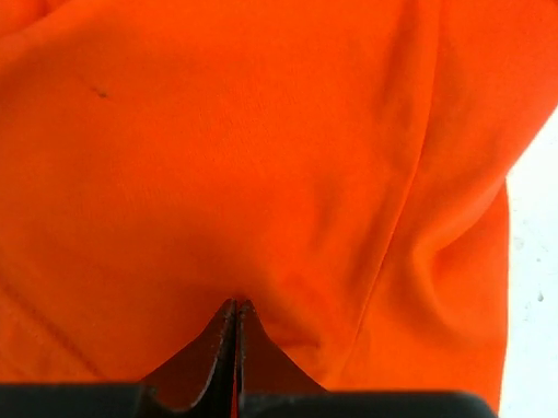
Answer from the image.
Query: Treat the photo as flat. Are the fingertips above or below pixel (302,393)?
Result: above
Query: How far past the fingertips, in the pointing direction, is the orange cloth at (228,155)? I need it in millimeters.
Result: 39
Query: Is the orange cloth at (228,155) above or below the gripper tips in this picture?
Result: above
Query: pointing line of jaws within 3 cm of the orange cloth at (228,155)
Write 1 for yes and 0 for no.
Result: 0
